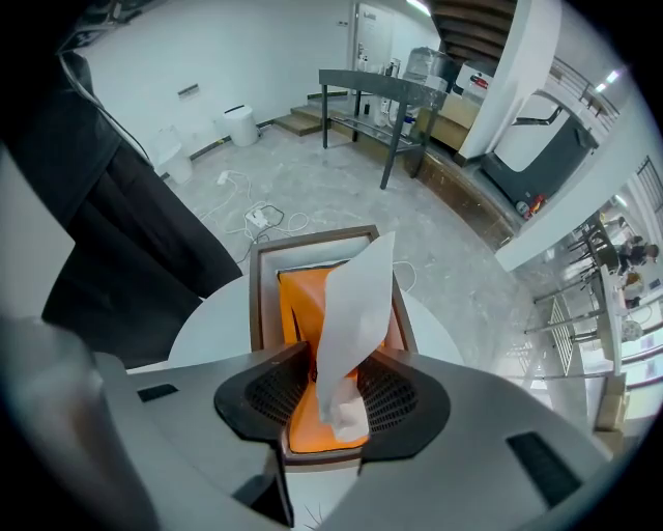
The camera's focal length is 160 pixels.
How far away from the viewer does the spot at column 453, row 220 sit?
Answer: 45.2 in.
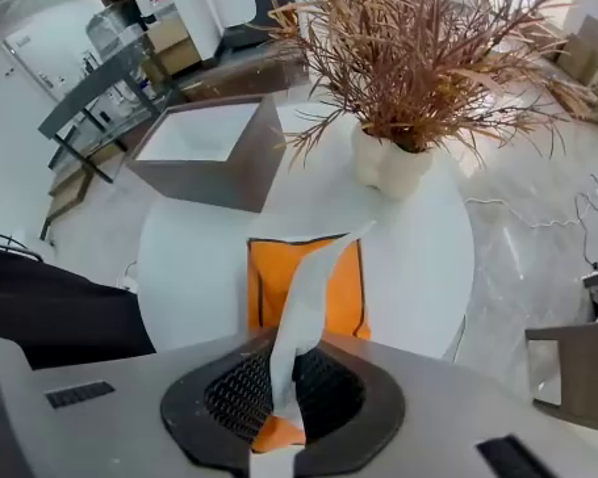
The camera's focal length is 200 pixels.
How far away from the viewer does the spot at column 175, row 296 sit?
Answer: 9.3 in.
